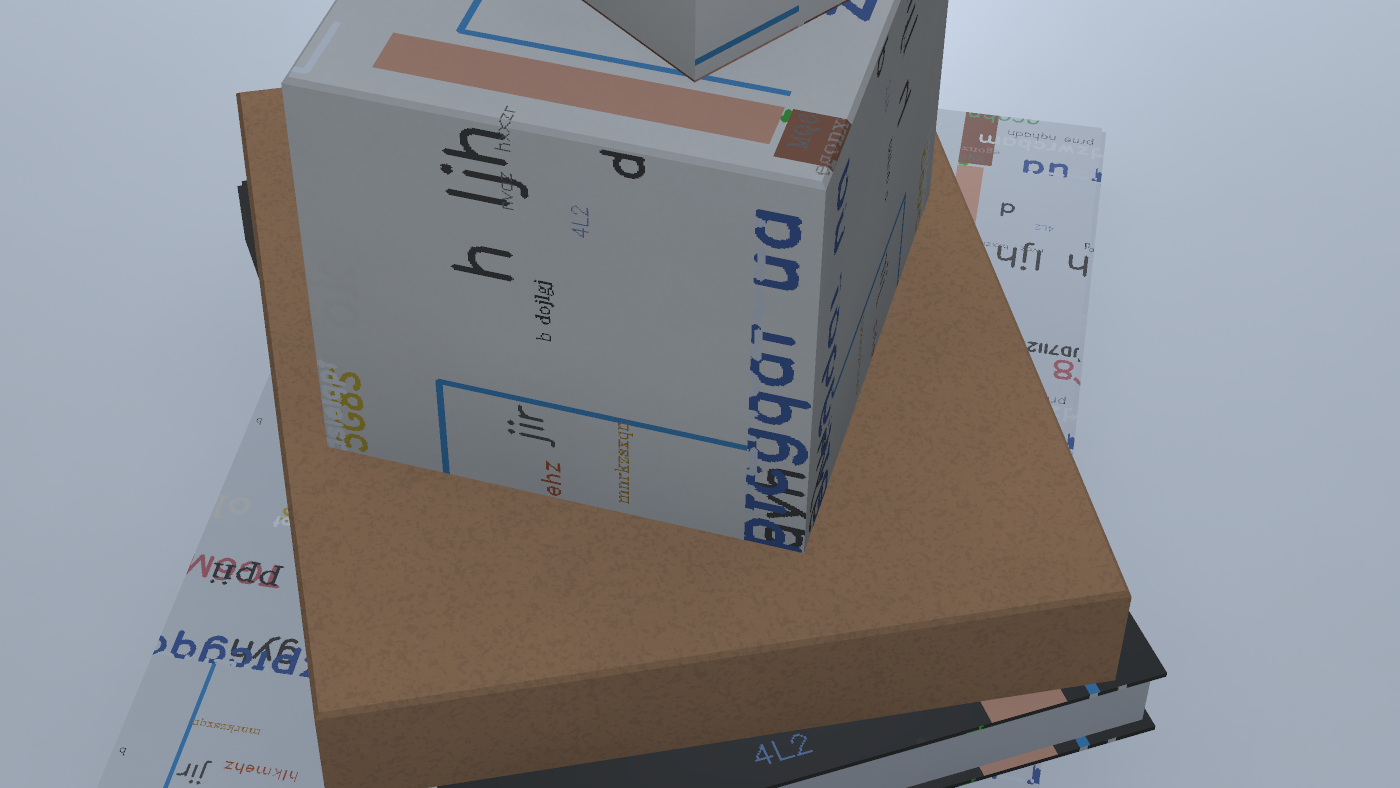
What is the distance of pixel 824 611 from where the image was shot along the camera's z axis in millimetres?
410

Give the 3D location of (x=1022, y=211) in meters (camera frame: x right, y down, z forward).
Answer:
(0.066, -0.038, 0.536)

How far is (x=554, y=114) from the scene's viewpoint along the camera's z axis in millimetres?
373

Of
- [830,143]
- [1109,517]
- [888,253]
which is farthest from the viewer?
[1109,517]

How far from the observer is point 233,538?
470 millimetres

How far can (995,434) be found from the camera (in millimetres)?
438

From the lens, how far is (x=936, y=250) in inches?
18.52

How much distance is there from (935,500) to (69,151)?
0.776 ft

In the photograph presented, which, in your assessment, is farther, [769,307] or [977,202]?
[977,202]

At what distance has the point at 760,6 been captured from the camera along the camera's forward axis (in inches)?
14.88

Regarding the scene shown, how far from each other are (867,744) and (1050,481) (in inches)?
2.09

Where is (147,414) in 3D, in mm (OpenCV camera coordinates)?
(-109, 4, 512)

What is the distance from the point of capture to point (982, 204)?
0.538 m

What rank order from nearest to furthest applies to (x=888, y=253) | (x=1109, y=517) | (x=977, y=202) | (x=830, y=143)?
(x=830, y=143)
(x=888, y=253)
(x=1109, y=517)
(x=977, y=202)

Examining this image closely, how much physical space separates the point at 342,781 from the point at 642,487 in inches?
2.60

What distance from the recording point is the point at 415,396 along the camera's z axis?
41.8cm

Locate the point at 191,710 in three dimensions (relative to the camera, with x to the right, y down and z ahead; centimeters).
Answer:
(-8.6, 5.4, 44.2)

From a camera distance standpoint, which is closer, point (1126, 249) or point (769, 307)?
point (769, 307)

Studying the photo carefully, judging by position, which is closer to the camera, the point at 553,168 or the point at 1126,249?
the point at 553,168

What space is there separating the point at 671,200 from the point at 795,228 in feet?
0.060

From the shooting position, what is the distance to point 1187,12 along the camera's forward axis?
1.998ft

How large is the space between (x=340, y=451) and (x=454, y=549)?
3.0 cm

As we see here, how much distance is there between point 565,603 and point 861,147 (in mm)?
86
